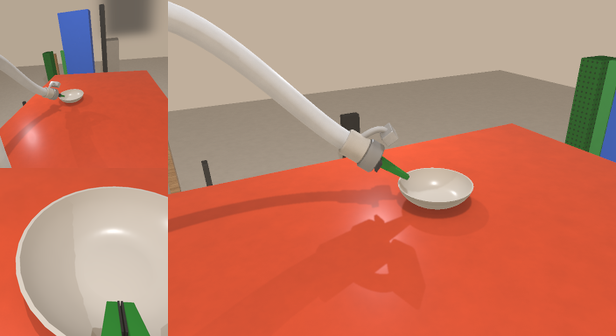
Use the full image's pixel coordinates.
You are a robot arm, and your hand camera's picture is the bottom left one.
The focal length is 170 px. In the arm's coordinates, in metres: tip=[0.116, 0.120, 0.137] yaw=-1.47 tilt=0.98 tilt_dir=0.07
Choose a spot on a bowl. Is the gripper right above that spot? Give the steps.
Bowl: pixel (127, 266)
Spot straight below the gripper: (111, 329)
Gap right in the picture ≈ 0.018 m
Gap up in the picture ≈ 0.066 m
Picture right, in the arm's axes = (cos(yaw), sin(yaw)) = (cos(-1.47), sin(-1.47)) = (0.101, -0.995)
Picture up, in the arm's axes = (-sin(yaw), cos(yaw)) = (0.995, 0.101)
Move = gap right × picture right + gap up × picture up = 0.018 × (0.101, -0.995) + 0.066 × (0.995, 0.101) = (0.067, -0.011) m
New position = tip + move = (0.116, 0.120) + (0.067, -0.011) = (0.183, 0.109) m
Length of the move = √(0.067² + (-0.011)²) = 0.068 m
Lined up (within 0.02 m)? 0.068 ≥ 0.02, so no
